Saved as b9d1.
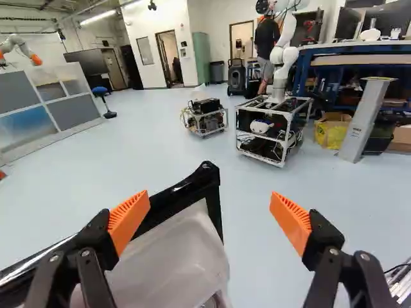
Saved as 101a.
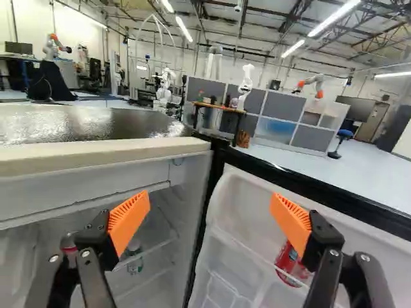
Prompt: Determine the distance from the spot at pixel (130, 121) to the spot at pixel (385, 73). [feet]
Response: 32.6 feet

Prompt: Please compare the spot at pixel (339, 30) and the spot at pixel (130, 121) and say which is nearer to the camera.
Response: the spot at pixel (130, 121)

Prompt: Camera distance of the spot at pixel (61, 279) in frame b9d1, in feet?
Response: 0.3 feet

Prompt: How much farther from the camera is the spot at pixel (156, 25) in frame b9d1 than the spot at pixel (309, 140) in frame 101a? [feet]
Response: 7.6 feet

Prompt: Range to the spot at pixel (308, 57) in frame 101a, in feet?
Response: 22.0 feet

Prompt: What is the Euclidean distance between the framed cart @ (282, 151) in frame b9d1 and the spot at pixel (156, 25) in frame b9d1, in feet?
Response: 24.2 feet

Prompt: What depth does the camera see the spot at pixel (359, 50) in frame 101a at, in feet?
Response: 19.6 feet

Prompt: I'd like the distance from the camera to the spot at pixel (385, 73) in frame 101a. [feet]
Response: 19.8 feet

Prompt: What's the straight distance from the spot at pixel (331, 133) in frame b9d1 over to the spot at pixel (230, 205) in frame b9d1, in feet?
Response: 4.7 feet

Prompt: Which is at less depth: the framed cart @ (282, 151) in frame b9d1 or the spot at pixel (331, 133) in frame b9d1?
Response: the framed cart @ (282, 151) in frame b9d1

